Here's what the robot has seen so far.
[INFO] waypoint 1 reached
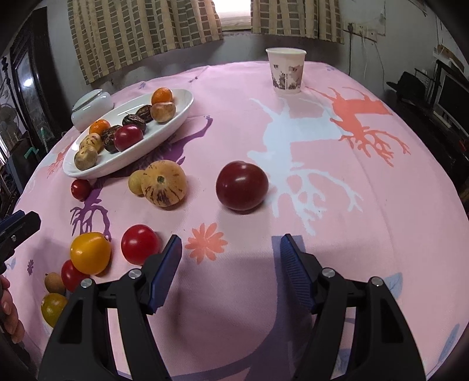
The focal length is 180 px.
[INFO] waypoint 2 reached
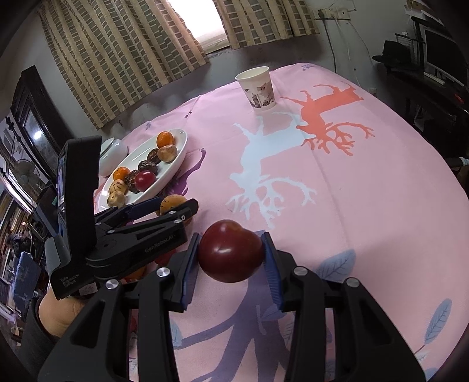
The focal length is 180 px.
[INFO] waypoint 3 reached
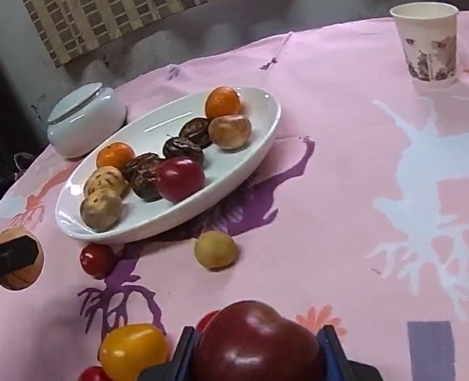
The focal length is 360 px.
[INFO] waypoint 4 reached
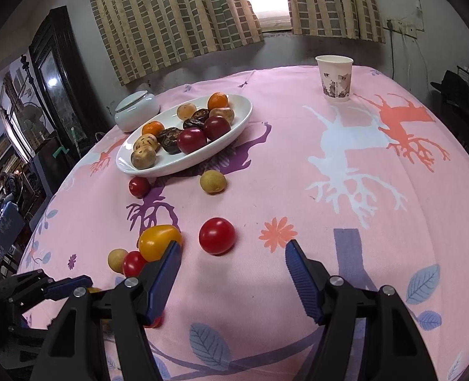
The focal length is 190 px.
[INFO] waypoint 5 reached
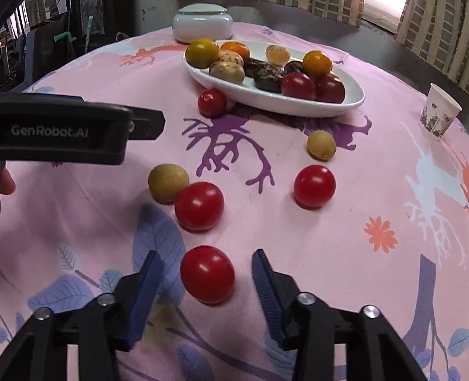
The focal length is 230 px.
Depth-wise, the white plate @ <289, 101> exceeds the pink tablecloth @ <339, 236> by 47 mm.
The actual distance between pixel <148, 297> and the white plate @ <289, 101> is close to 191 mm.
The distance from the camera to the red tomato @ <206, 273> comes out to 104 mm.
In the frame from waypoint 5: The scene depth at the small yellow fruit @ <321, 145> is 189 mm.
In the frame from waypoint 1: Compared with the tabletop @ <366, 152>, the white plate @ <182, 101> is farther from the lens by 121 mm.
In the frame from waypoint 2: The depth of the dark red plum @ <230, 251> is 95 mm.
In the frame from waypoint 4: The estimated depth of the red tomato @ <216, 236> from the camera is 152 mm.
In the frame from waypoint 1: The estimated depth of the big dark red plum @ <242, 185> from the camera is 127 mm.
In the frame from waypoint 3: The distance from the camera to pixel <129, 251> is 297 mm.
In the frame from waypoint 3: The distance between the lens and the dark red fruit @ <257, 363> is 90 mm.
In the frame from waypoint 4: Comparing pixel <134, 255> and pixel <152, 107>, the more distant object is pixel <152, 107>.
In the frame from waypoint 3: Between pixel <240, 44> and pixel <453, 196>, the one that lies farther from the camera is pixel <240, 44>.
